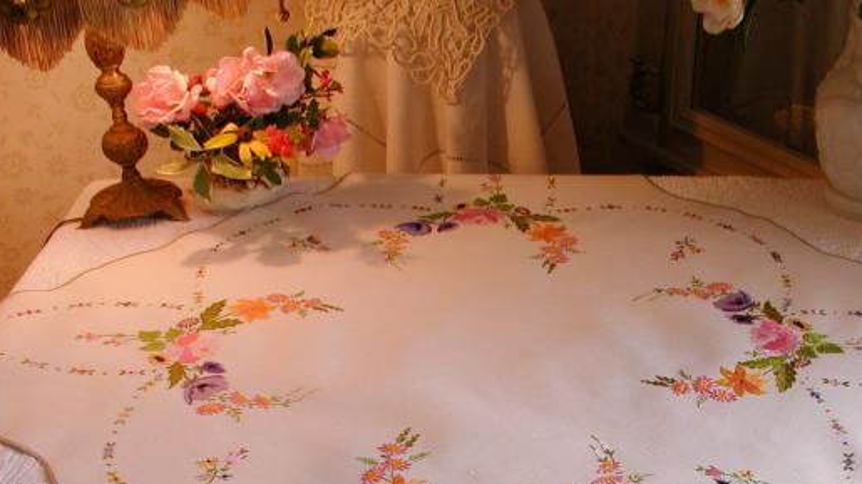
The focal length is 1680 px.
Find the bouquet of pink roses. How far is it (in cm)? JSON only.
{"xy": [246, 113], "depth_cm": 207.4}
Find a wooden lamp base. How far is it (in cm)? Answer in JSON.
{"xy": [124, 149], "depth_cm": 212.4}
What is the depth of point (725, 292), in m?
1.99
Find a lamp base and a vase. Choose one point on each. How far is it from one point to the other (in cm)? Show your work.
Lamp base: pixel (134, 201), depth ≈ 212.9 cm
Vase: pixel (236, 196), depth ≈ 214.1 cm
Gap in the image plane ≈ 12.8 cm
Depth gap = 214.1 − 212.9 = 1.2 cm
Total distance = √(gap in the image plane² + depth gap²) = √(12.8² + 1.2²) = 12.9 cm
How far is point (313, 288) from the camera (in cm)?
199.7
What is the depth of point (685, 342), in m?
1.90
